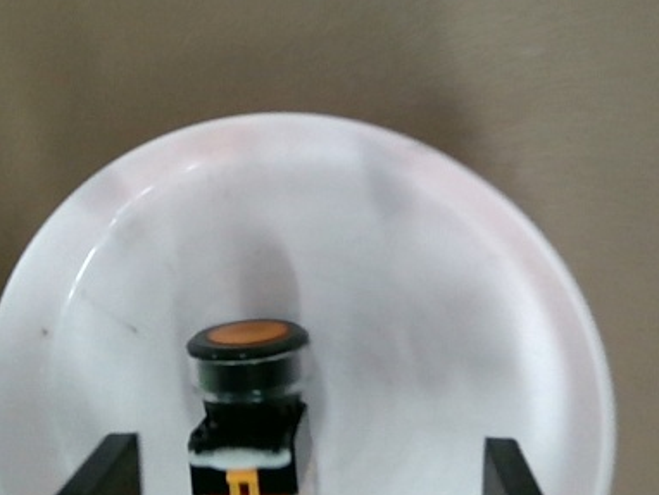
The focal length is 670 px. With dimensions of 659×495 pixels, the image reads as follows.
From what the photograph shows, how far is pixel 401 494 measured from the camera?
0.209m

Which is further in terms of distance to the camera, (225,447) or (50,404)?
(50,404)

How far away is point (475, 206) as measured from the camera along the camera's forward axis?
186mm

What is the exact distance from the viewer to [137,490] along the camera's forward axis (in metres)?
0.158

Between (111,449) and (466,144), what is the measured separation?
12.3cm

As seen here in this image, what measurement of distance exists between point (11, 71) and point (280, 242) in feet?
0.322

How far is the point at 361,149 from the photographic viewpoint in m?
0.187

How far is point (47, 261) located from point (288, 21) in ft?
0.330

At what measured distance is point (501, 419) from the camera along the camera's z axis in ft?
0.655

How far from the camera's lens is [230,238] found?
0.655 ft

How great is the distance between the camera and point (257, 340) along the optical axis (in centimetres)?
18.3

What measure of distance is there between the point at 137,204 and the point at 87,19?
5.8 centimetres

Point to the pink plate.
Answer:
(495,302)

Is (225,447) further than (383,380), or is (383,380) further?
(383,380)

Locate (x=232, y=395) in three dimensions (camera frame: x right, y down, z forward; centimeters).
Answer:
(-2.5, 3.8, 17.5)

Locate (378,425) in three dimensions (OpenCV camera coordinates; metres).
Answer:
(0.015, 0.054, 0.206)

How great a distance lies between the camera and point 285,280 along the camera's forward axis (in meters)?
0.201

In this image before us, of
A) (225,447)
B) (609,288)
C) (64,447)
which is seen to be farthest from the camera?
(64,447)
